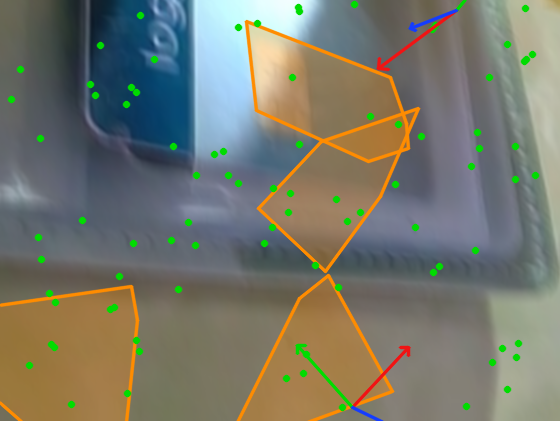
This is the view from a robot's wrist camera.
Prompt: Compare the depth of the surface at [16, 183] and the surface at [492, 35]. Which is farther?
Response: the surface at [492, 35]

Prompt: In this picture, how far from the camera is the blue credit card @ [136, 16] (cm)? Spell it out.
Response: eight centimetres

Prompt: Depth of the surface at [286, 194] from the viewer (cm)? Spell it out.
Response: ten centimetres

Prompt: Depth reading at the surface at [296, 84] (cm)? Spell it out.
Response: ten centimetres

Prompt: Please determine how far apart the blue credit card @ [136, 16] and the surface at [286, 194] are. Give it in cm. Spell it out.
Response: three centimetres

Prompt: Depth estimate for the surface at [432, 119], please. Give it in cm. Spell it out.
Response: twelve centimetres

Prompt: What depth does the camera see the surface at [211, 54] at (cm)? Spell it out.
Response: nine centimetres

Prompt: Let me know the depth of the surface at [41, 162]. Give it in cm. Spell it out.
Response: eight centimetres

